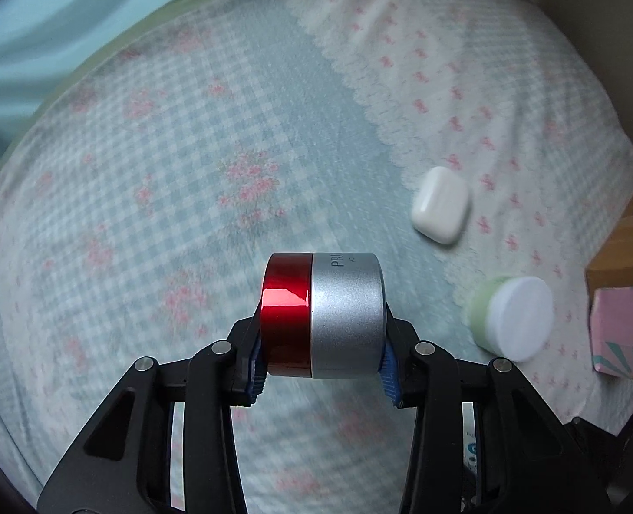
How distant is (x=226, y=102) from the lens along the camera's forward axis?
19.9 centimetres

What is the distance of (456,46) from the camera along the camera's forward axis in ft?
0.674

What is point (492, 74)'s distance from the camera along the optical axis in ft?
0.668

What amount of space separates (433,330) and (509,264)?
0.094 meters

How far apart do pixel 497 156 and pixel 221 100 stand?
0.264 m

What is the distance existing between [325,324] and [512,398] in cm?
6.2

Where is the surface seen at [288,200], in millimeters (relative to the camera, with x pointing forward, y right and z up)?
(195, -21, 42)

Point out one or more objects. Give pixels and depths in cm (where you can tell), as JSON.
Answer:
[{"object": "pink carton", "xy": [619, 334]}, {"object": "case", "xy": [440, 206], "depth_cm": 18.1}, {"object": "bed", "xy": [237, 95], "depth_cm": 20.0}, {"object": "box", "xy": [628, 278]}, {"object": "tub", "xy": [515, 317], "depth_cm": 15.5}, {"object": "jar", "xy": [324, 317], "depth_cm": 8.4}]

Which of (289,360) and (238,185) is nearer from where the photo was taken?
(289,360)

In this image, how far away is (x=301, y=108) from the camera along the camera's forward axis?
200 millimetres

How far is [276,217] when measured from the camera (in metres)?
0.195

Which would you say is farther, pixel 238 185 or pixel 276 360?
pixel 238 185

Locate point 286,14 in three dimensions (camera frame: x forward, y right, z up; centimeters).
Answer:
(20.4, -3.6, 26.6)

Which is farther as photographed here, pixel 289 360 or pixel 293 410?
pixel 293 410

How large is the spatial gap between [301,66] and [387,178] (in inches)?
5.34

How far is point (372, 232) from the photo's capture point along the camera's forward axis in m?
0.195

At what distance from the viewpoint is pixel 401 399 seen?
65 mm

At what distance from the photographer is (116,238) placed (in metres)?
0.191
